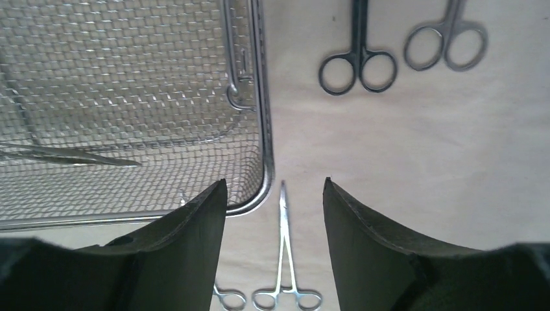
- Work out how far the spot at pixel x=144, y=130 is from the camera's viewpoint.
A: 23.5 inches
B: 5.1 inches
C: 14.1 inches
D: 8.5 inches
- D
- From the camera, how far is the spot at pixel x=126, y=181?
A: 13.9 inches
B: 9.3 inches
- B
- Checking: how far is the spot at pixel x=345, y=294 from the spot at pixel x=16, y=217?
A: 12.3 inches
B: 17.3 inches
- A
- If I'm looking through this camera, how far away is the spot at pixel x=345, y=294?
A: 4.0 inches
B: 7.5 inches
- A
